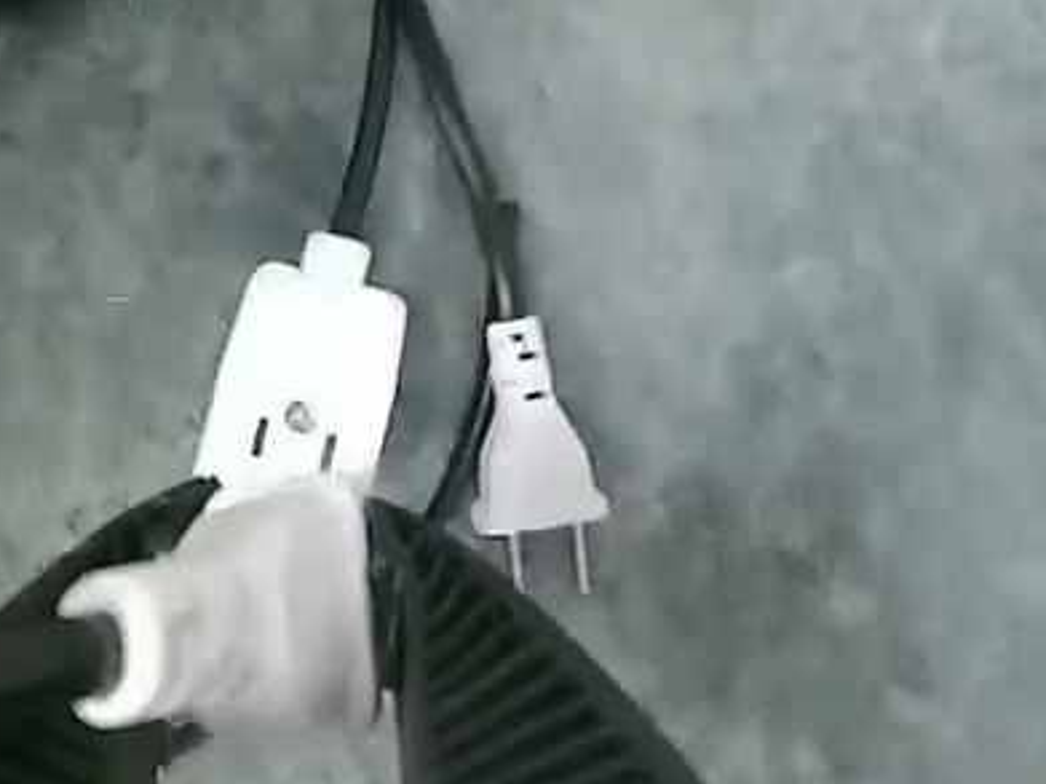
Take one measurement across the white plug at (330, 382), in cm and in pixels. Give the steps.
True size ≈ 3.0 cm
Endpoints: (223, 357), (395, 398)
Apparent size = √((395 − 223)² + (398 − 357)²) = 177 px
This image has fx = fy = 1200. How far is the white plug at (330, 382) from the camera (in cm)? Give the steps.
Distance = focal length × true size / apparent size = 1200 × 3.0 / 177 = 20.3 cm
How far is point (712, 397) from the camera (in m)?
0.237
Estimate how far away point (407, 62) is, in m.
0.228
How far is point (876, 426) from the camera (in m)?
0.244
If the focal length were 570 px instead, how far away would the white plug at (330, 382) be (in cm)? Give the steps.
Distance = focal length × true size / apparent size = 570 × 3.0 / 177 = 9.7 cm
